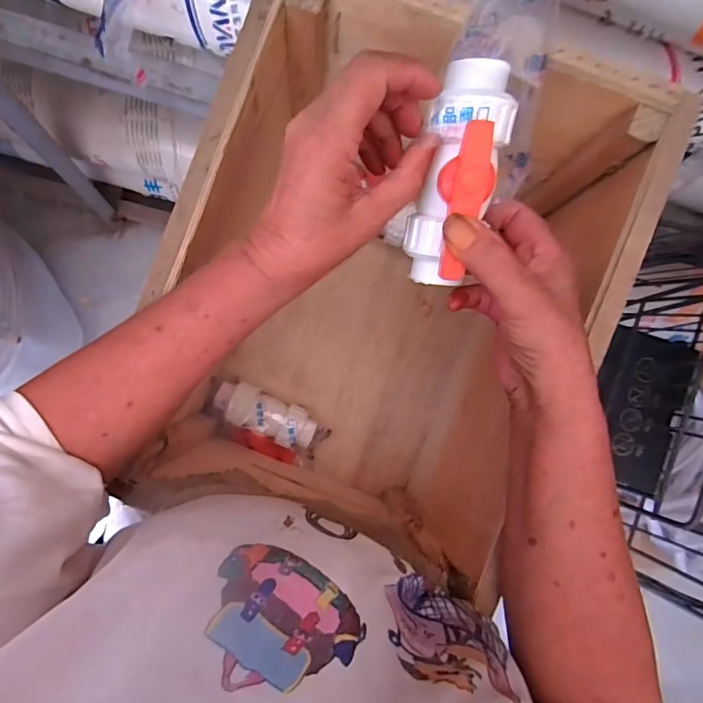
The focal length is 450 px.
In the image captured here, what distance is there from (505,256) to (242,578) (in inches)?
8.01

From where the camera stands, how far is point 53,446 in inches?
9.34

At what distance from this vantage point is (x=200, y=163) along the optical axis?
0.313 m

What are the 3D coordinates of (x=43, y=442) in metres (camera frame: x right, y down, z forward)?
(-0.176, 0.053, 0.235)

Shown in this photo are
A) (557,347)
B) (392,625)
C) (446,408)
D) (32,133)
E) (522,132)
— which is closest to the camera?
(392,625)

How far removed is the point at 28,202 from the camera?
110.6 cm

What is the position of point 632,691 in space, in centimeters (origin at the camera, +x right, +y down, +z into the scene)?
(15.4, 19.0, 25.6)

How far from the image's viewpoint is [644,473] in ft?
2.301

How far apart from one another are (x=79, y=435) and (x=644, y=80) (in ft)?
1.422

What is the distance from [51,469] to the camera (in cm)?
22.8

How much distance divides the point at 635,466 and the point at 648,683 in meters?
0.509

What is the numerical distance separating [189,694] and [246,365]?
428 mm

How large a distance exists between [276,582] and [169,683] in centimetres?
6.5

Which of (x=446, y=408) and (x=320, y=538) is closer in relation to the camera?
(x=320, y=538)

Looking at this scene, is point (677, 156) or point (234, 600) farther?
point (677, 156)

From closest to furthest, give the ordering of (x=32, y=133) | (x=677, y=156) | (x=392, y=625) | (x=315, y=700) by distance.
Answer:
1. (x=315, y=700)
2. (x=392, y=625)
3. (x=677, y=156)
4. (x=32, y=133)

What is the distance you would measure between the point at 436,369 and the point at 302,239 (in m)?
0.359

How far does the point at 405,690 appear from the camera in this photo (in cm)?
18.5

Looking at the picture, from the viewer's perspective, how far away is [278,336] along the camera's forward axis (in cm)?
55.7

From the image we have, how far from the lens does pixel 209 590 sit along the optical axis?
0.178m

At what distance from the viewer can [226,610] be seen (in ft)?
0.563

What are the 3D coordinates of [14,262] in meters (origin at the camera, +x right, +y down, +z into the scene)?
(-0.701, -0.183, 0.875)

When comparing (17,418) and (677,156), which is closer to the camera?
(17,418)
